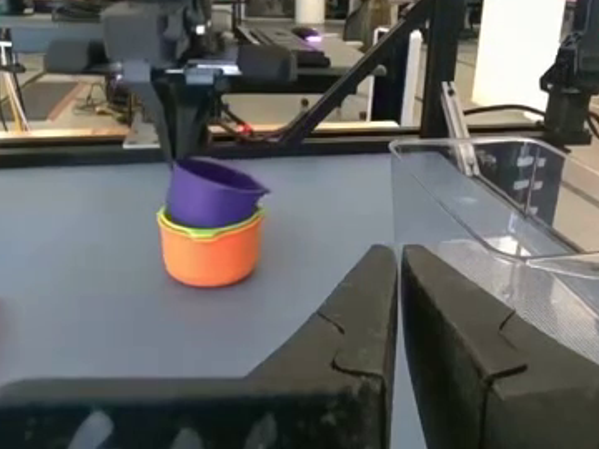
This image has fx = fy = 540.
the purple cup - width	69 mm
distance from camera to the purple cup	408 mm
